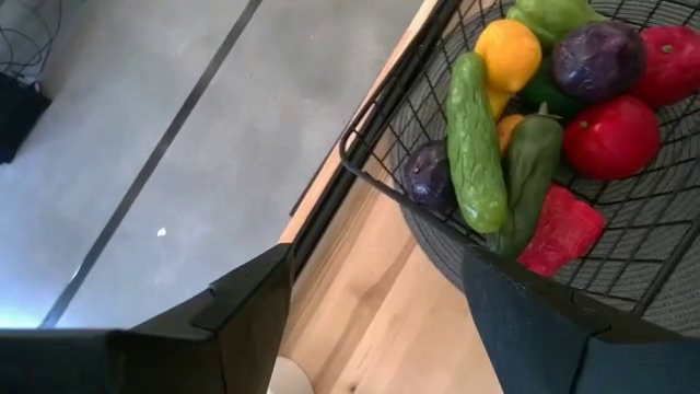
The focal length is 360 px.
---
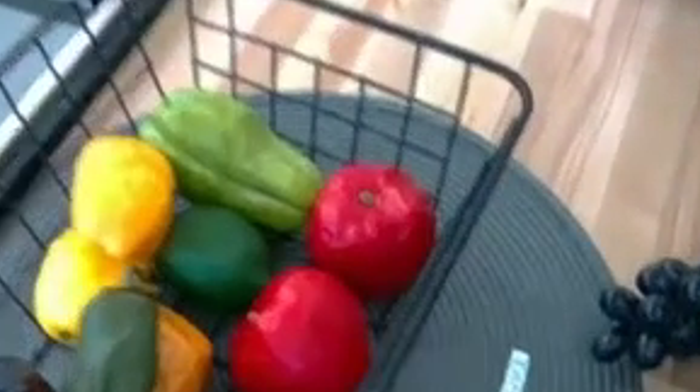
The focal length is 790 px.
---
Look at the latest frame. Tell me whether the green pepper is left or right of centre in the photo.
left

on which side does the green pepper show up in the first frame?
right

